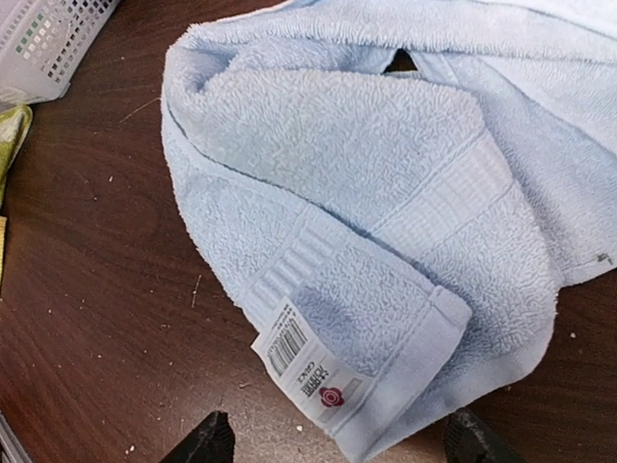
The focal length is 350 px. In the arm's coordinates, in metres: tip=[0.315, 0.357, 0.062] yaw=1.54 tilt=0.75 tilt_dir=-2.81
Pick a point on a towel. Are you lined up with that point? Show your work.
Towel: at (477, 175)
Where the gripper would land if lowered vertically: (365, 410)
Offset right in the image ≈ 0.049 m
Offset up in the image ≈ 0.081 m
Image right, in the arm's axes = (cos(yaw), sin(yaw)) = (cos(1.54), sin(1.54)) = (0.031, 1.000)
Image up, in the arm's axes = (-sin(yaw), cos(yaw)) = (-1.000, 0.031)
Move = offset right * image right + offset up * image up = 0.049 * (0.031, 1.000) + 0.081 * (-1.000, 0.031) = (-0.079, 0.052) m
New position = tip + move = (0.315, 0.357) + (-0.079, 0.052) = (0.236, 0.409) m
Distance to move = sqrt((-0.079)^2 + 0.052^2) = 0.095 m
Lined up (within 0.02 m)? 0.095 >= 0.02, so no
